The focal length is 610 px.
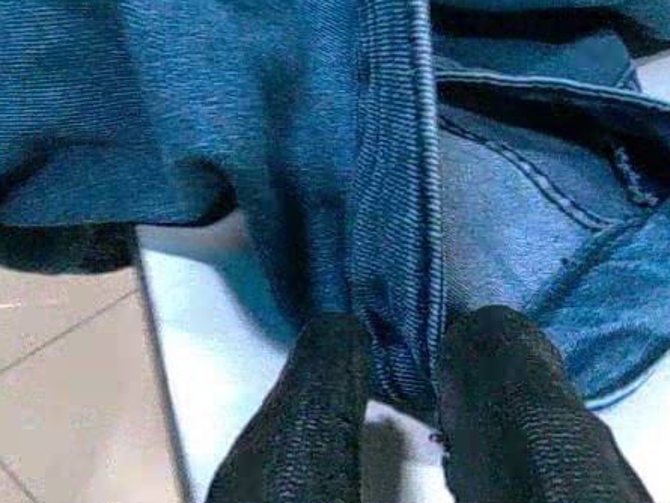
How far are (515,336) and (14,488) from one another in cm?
82.3

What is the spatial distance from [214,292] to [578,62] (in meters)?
0.173

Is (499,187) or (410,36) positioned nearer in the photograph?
(410,36)

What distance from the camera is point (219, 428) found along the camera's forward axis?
0.125m

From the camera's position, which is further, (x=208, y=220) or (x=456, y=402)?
(x=208, y=220)

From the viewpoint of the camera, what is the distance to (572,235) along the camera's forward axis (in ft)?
0.547

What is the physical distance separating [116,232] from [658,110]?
0.154m

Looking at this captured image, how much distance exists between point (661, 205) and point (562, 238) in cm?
3.5

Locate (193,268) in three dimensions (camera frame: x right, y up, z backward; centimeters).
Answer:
(-3.7, -0.5, -16.1)

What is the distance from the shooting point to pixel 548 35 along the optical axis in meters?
0.241

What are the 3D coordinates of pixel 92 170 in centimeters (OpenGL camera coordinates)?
(-5.6, 1.8, -14.3)

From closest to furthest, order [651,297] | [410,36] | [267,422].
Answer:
[267,422]
[410,36]
[651,297]

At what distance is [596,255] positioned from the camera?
160mm

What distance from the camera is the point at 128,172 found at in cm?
14.3

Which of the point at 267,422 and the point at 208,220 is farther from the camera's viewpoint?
the point at 208,220

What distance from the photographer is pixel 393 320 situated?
0.111m

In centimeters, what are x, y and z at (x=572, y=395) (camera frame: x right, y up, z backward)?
(2.8, -1.7, -7.0)

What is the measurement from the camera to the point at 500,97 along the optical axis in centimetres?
18.9

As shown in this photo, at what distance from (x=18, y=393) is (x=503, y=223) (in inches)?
34.14

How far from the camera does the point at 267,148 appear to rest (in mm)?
122

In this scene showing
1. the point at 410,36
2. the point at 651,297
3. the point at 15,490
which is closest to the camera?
the point at 410,36

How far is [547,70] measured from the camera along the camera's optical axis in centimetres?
23.2

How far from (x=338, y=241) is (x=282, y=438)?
0.211 ft
